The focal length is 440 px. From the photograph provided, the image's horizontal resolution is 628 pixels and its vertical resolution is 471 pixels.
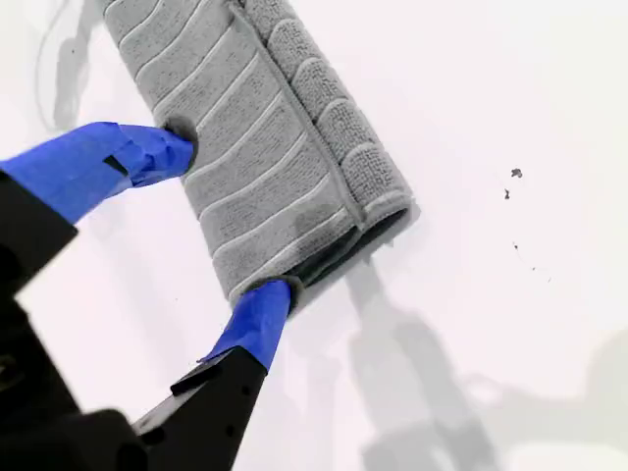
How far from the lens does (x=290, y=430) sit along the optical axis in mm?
250

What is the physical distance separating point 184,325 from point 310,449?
0.350 ft

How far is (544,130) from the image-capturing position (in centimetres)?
17.8

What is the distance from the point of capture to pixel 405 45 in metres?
0.211

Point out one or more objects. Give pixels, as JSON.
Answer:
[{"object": "towel", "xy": [265, 148]}]

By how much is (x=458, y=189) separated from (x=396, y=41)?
0.257 ft

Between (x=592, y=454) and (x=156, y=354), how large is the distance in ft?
0.806

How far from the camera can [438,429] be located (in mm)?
204

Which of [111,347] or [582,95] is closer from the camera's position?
[582,95]

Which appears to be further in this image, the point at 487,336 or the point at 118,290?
the point at 118,290

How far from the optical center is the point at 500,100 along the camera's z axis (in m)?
0.187

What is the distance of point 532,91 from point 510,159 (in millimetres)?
28

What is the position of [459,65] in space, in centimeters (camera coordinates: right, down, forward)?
(6.3, -7.5, 19.6)

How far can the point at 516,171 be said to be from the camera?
0.185 meters

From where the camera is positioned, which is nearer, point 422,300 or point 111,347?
point 422,300

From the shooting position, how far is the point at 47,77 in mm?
373

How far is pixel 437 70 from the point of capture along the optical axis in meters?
0.202

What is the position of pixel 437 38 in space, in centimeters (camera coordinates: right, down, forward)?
(5.4, -8.9, 20.2)
